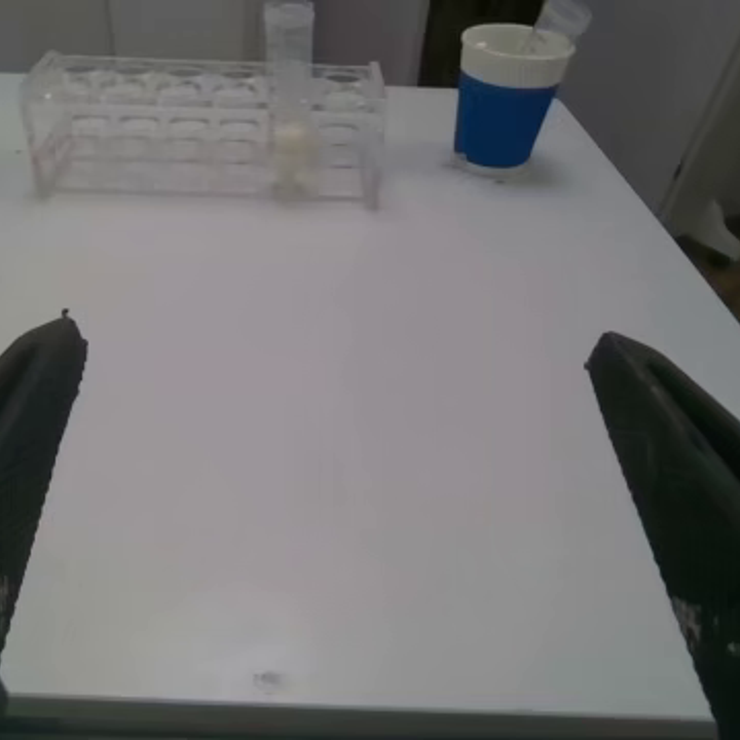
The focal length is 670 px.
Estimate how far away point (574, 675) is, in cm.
22.3
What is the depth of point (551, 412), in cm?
31.9
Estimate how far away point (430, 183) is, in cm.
49.4
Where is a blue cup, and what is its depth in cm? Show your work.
Position in the image: (512, 75)
Edges: (459, 96), (550, 102)
Size in pixels = sqrt((550 - 459)^2 + (102 - 96)^2) = 91 px
Actual size: about 6.3 cm
Distance = focal length * actual size / size in pixels = 670 * 6.3 / 91 = 46.4 cm
